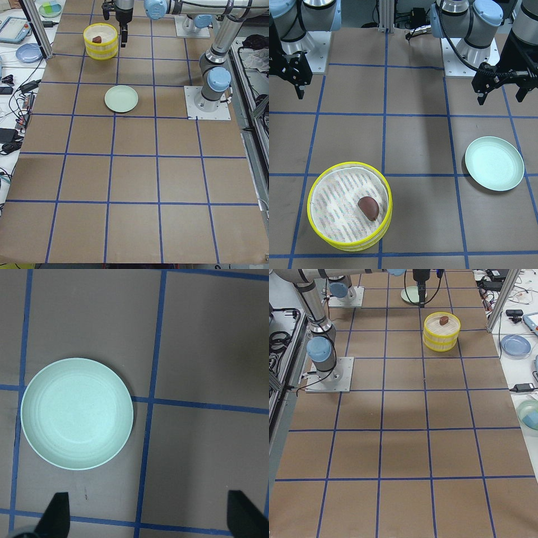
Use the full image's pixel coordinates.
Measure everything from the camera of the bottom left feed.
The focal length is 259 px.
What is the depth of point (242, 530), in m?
0.13
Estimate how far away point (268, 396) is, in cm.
48.2
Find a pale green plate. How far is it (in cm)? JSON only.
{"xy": [77, 414], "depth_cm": 48.5}
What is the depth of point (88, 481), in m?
0.50
